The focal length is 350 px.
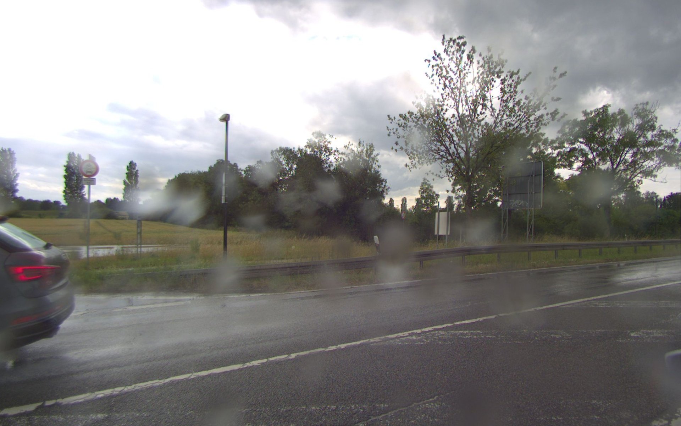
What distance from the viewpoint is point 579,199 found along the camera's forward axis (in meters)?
44.5

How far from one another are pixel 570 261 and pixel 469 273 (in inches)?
241

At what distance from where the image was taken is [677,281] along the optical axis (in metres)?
8.95

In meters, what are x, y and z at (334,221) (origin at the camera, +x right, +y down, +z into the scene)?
(-0.86, 0.58, 34.86)

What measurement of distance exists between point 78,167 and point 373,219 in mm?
27840

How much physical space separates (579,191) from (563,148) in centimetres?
2018

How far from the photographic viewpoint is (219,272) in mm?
8385

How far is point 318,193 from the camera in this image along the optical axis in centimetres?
3342

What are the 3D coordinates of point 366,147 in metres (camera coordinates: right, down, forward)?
(2.56, -7.10, 37.93)

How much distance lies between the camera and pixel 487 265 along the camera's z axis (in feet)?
37.2

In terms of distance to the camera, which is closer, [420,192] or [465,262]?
[465,262]

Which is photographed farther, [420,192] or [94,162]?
[420,192]

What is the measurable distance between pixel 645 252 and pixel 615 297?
1456 centimetres

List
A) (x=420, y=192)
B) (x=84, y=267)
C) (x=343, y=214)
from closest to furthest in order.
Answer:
(x=84, y=267) → (x=343, y=214) → (x=420, y=192)

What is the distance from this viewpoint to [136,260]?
3605 mm

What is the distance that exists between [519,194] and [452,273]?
547 inches

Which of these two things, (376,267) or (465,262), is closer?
(376,267)

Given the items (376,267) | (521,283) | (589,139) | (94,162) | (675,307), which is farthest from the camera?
(589,139)

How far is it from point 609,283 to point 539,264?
3.93 meters

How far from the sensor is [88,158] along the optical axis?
11872mm

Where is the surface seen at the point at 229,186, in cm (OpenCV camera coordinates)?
(-1870, -456, 5751)

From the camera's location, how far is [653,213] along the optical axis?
51.8m

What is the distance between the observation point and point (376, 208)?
3675 cm
